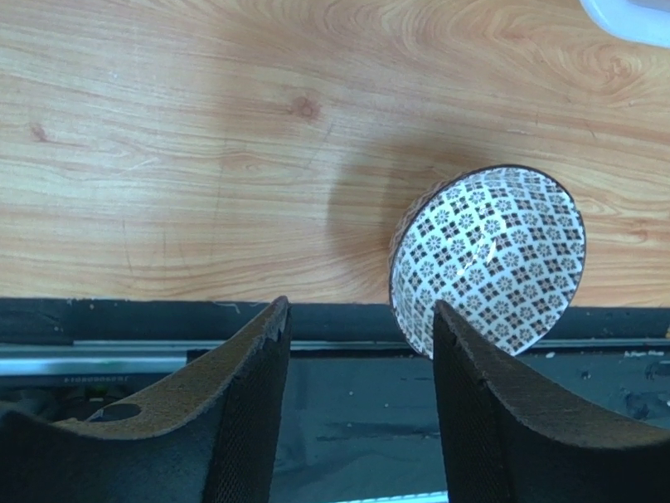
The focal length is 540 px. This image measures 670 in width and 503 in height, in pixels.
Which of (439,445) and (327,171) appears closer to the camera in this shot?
(327,171)

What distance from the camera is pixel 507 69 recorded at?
1.013ft

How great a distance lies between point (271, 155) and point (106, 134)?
83 mm

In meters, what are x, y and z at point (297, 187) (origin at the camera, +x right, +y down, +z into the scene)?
(-0.021, -0.036, 0.306)

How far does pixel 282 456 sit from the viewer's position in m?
0.363

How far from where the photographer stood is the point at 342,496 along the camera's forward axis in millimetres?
386

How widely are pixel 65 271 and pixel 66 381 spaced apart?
0.064 m

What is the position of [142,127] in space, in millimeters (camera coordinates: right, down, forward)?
(-98, -63, 277)

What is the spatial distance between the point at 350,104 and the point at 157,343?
0.184 metres

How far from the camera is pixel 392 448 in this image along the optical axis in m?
0.382

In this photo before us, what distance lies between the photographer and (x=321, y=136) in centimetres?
29.9

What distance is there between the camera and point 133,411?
0.075 meters

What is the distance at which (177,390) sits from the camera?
0.282ft

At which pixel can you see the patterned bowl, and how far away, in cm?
(492, 256), 29.0 cm

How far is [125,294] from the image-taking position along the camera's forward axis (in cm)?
30.6

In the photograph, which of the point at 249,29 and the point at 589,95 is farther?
the point at 589,95

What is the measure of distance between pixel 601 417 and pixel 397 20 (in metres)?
0.259

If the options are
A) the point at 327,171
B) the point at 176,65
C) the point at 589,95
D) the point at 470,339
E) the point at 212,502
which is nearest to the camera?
the point at 212,502
